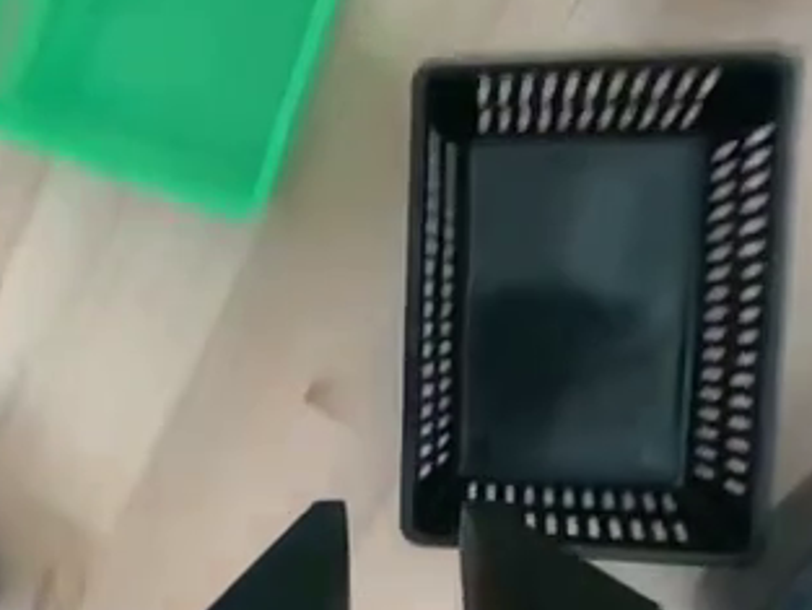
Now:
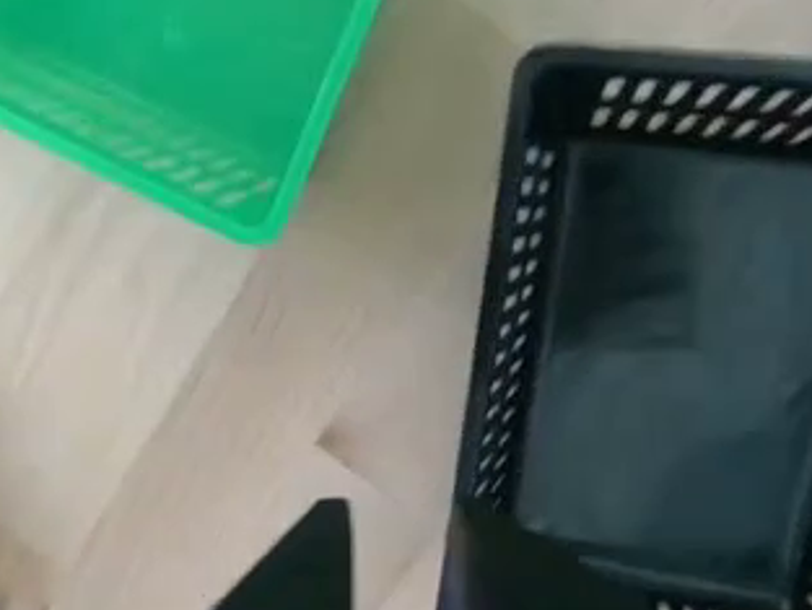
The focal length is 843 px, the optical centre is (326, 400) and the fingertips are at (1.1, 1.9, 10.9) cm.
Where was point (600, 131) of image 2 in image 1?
[486, 134]
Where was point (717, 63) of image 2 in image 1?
[543, 58]
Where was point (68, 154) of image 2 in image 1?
[102, 170]
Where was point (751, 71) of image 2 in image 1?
[566, 59]
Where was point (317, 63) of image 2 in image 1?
[276, 96]
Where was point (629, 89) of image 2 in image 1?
[494, 90]
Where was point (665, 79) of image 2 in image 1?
[514, 75]
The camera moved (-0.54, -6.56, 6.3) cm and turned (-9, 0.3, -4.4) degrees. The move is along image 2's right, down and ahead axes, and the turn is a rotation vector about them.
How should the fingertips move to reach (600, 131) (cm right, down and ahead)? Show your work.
In image 1: (486, 134)
Lens distortion: small
With the camera's turn undone = (486, 134) rotated by (9, -0.3, 4.4) degrees = (518, -6)
Disparity in y = -6 - 131 = -137 px
Pixels from centre = -6 - 400 = -406 px
Depth = (focal length * move down - pixels from centre * move ahead) / disparity = (843 * (-6.56) - (-406) * 6.3) / (-137) = (-5530.08 - (-2557.8)) / (-137) = -2972.28 / (-137) = 21.7 cm
Right of the camera = (x - centre x) * depth / focal length = (600 - 326) * 21.7 / 843 = 7.1 cm
Down from the camera = (y - centre y) * depth / focal length = (131 - 400) * 21.7 / 843 = -6.9 cm
From the fingertips = (right, down, depth) - fingertips = (7.1, -6.9, 21.7) - (1.1, 1.9, 10.9) = (6.0, -8.8, 10.8) cm
If I closed now, would that point be between the fingertips? no
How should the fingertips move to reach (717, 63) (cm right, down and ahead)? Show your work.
In image 1: (543, 58)
Lens distortion: small
With the camera's turn undone = (543, 58) rotated by (9, -0.3, 4.4) degrees = (588, -88)
Disparity in y = -88 - 63 = -151 px
Pixels from centre = -88 - 400 = -488 px
Depth = (focal length * move down - pixels from centre * move ahead) / disparity = (843 * (-6.56) - (-488) * 6.3) / (-151) = (-5530.08 - (-3074.4)) / (-151) = -2455.68 / (-151) = 16.3 cm
Right of the camera = (x - centre x) * depth / focal length = (717 - 326) * 16.3 / 843 = 7.6 cm
Down from the camera = (y - centre y) * depth / focal length = (63 - 400) * 16.3 / 843 = -6.5 cm
From the fingertips = (right, down, depth) - fingertips = (7.6, -6.5, 16.3) - (1.1, 1.9, 10.9) = (6.5, -8.4, 5.4) cm
If I closed now, would that point be between the fingertips? no
